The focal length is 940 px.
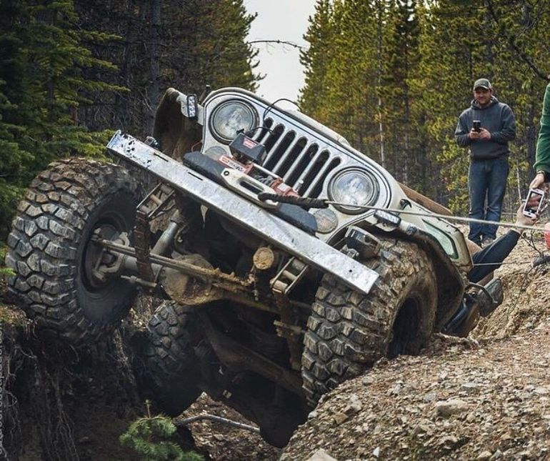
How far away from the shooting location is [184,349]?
8773 millimetres

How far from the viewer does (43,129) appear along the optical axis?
355 inches

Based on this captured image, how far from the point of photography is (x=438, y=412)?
520 cm

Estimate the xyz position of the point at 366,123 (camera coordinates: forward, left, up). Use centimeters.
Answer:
(5269, -517, 604)

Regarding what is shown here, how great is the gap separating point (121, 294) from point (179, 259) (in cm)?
91

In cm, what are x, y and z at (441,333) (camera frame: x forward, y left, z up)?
(806, -144, -89)

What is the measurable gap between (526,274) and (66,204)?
257 inches

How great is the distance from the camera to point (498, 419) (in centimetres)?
488

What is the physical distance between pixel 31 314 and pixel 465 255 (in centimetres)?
359

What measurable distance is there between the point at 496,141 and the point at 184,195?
4920mm

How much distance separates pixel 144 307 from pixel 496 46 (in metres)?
17.6

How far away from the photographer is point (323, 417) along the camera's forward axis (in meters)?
5.91

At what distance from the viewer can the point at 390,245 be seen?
657 cm

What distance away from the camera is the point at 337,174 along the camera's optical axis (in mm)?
7227

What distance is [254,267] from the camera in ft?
21.8

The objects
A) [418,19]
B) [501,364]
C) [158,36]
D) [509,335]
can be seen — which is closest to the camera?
[501,364]

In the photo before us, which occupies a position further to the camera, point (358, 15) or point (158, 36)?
point (358, 15)

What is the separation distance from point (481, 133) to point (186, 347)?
4299 millimetres

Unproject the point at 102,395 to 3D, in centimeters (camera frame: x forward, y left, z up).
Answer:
(862, 159, -152)

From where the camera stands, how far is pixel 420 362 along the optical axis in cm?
654

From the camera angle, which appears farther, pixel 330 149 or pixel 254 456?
pixel 254 456

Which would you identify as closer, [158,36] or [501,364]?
[501,364]

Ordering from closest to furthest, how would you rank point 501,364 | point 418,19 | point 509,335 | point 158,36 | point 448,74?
point 501,364 → point 509,335 → point 158,36 → point 448,74 → point 418,19
